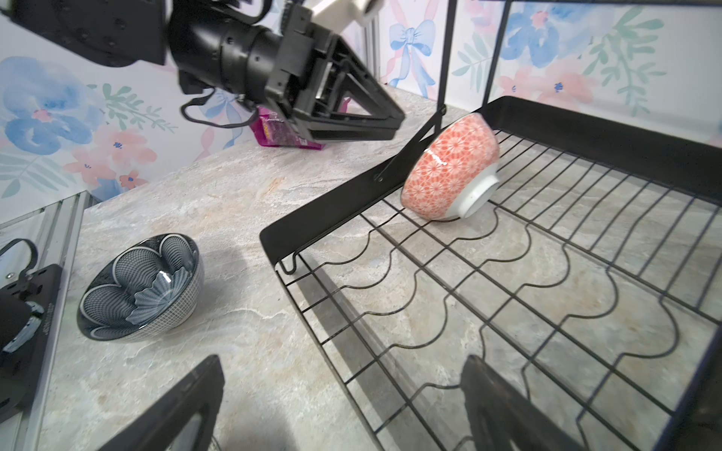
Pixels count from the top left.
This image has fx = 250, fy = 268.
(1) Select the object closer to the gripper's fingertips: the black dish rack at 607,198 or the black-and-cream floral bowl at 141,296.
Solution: The black-and-cream floral bowl.
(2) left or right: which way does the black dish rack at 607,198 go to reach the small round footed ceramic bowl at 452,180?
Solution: Left.
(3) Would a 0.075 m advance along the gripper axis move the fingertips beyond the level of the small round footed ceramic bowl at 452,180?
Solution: No.
